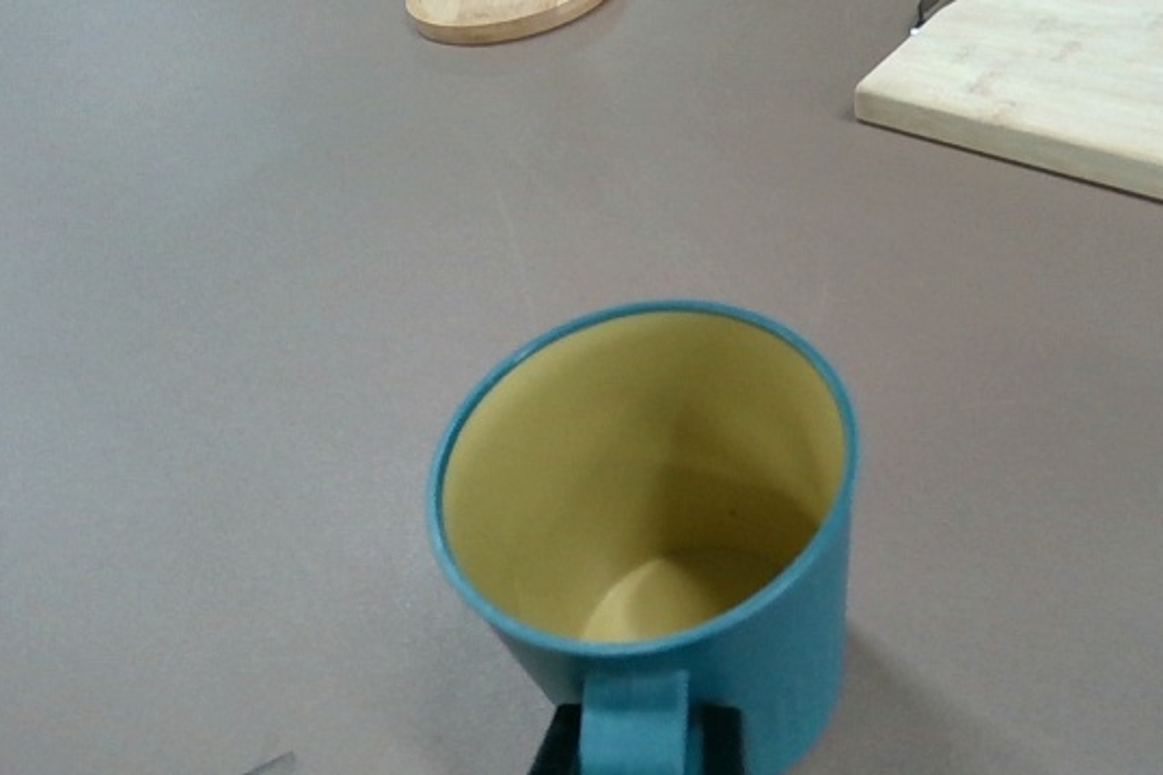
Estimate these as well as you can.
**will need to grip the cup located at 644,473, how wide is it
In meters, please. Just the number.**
0.067

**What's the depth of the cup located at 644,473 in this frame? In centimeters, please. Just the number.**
21.1

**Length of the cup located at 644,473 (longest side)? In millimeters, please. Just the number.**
114

